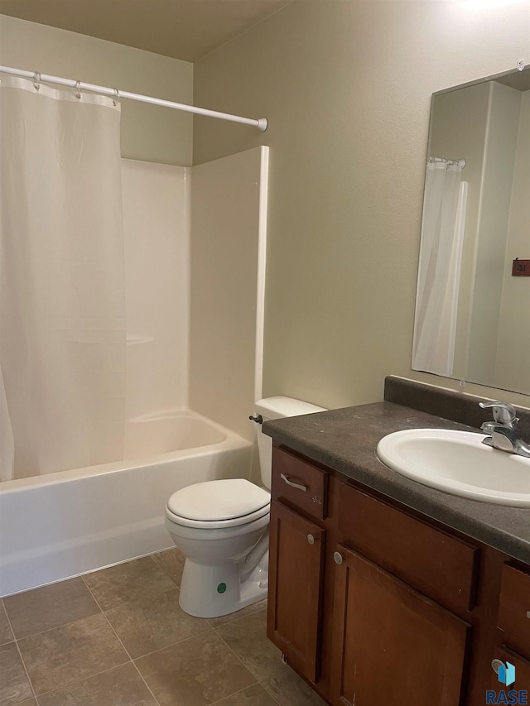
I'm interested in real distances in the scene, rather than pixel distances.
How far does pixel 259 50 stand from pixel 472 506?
2300 millimetres

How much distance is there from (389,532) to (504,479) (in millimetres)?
362

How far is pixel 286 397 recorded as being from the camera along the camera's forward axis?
8.16 feet

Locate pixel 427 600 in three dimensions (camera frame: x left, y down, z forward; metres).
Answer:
(-0.35, 0.53, 1.17)

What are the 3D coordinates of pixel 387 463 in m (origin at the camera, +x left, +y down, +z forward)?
(-0.29, 0.26, 1.30)

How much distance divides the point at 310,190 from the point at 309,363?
28.9 inches

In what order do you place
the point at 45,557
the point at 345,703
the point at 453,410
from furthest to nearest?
the point at 45,557 → the point at 453,410 → the point at 345,703

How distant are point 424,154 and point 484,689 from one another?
150cm

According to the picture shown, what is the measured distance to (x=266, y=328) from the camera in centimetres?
265

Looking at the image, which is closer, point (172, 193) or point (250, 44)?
point (250, 44)

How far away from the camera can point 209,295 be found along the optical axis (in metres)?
3.08

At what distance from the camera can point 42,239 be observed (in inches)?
89.8

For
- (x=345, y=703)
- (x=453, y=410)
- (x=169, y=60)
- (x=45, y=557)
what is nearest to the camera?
(x=345, y=703)

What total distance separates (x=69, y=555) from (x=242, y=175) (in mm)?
1911

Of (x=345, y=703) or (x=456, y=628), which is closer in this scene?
(x=456, y=628)

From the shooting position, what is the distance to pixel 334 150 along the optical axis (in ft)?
7.07

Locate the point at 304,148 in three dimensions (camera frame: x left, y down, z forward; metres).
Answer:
(-0.17, -0.87, 2.31)

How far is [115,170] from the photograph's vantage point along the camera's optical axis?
2400mm

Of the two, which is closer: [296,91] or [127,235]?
[296,91]

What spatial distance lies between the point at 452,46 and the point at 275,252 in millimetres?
1118

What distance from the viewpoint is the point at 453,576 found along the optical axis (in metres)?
1.11

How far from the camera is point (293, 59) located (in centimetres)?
235

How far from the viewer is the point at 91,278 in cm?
239
